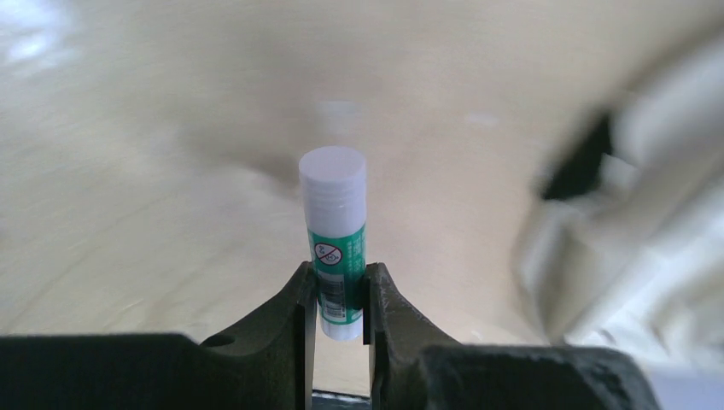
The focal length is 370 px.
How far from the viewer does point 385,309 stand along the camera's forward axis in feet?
0.306

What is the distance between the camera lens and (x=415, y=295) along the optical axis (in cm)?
26.8

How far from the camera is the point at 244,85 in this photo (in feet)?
0.499

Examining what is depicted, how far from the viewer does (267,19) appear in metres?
0.143

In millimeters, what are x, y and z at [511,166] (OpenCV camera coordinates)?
(93, -27, 236)

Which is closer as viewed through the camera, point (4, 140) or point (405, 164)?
point (4, 140)

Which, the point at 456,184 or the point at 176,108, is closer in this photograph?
the point at 176,108

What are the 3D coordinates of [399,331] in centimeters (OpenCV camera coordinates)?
(0.7, 2.6, 7.9)

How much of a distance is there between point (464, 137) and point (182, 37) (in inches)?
5.77

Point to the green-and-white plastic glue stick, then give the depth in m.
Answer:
(335, 222), 0.106 m

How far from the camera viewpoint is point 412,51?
0.566ft

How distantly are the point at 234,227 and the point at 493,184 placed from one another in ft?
0.529

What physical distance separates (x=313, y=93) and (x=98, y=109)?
0.274 feet

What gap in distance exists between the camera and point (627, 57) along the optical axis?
0.741ft

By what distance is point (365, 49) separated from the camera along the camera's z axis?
0.163 m

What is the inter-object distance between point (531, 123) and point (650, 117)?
11.3 cm

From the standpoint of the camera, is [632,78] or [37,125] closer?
[37,125]

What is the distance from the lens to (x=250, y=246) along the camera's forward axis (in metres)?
0.193
